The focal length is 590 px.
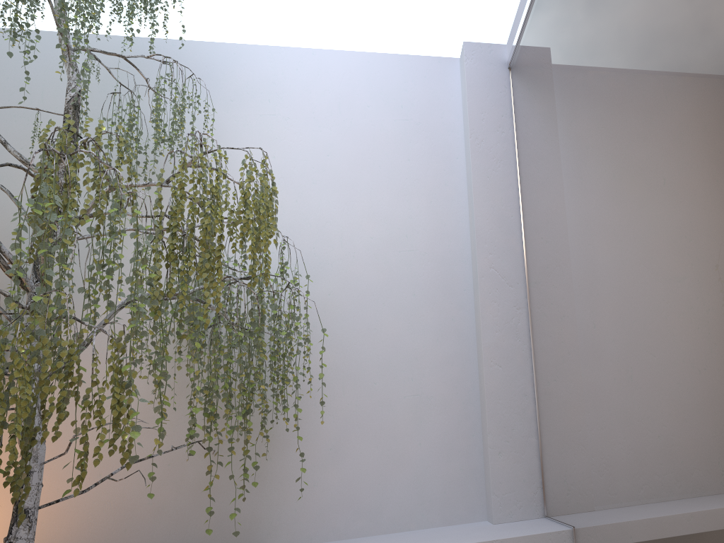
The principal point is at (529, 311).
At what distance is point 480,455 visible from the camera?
11.3 feet

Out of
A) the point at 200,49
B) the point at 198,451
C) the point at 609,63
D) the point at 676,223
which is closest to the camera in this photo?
the point at 676,223

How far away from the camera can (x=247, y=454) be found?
9.60 ft

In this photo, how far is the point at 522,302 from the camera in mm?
3519

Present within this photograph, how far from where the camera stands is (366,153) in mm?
3692

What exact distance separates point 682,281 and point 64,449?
3.12m

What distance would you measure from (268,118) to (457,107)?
1161mm

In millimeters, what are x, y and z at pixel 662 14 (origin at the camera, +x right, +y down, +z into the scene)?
(395, -919, 1838)

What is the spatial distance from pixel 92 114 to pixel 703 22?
344cm

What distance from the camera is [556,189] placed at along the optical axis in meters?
2.93

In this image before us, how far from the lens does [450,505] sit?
11.0 ft

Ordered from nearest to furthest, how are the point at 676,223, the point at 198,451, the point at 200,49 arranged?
the point at 676,223 → the point at 198,451 → the point at 200,49

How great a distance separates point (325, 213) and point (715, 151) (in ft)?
8.59

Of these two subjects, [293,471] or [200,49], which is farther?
[200,49]

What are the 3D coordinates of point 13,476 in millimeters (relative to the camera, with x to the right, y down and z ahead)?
(-1512, 487, 1752)

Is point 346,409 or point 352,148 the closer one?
point 346,409

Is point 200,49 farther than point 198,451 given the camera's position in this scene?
Yes

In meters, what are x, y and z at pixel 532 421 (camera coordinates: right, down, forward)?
(0.03, 0.62, 3.37)

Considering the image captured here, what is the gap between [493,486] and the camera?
10.7 ft

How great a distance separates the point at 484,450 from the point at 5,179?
9.81 feet

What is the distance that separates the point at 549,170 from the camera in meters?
3.05

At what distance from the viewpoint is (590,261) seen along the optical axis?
8.22ft

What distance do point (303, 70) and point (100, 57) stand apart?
43.4 inches
